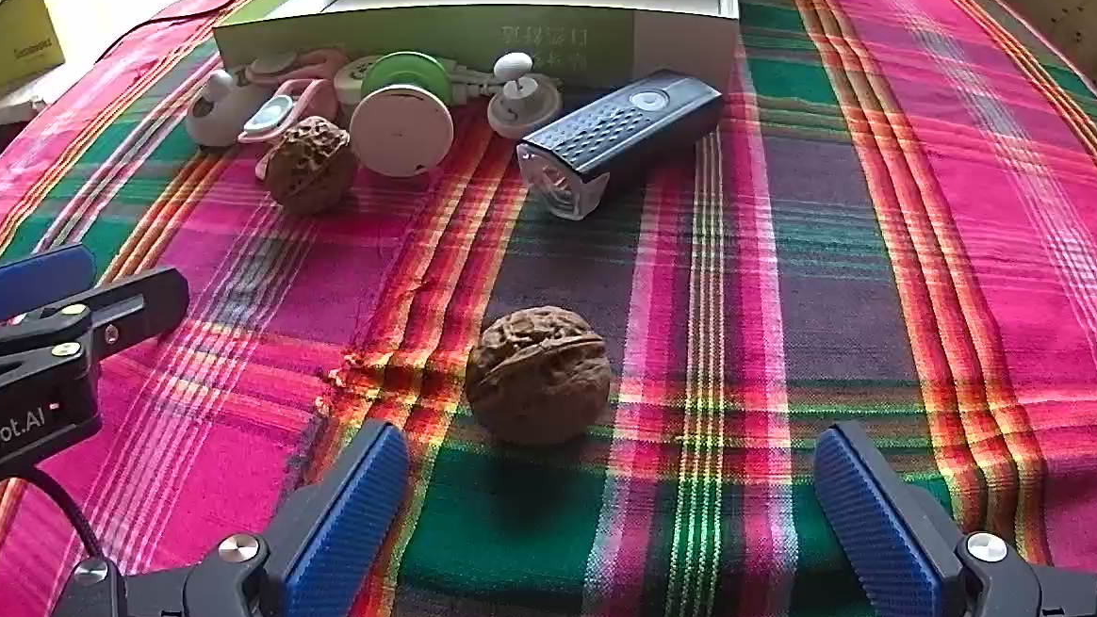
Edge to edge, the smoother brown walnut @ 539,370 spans 2.9 cm.
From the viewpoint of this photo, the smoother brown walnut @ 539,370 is 10.8 cm away.
